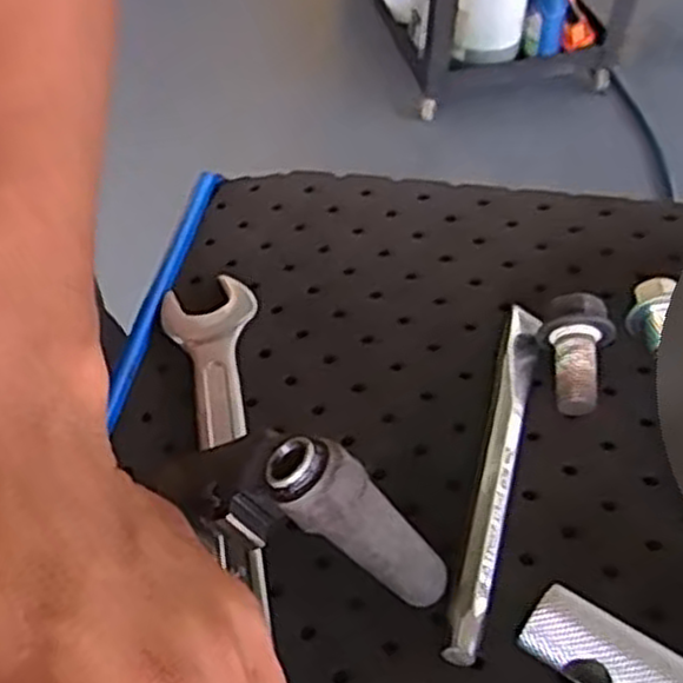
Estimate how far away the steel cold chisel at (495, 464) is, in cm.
25.9
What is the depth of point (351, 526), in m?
0.212
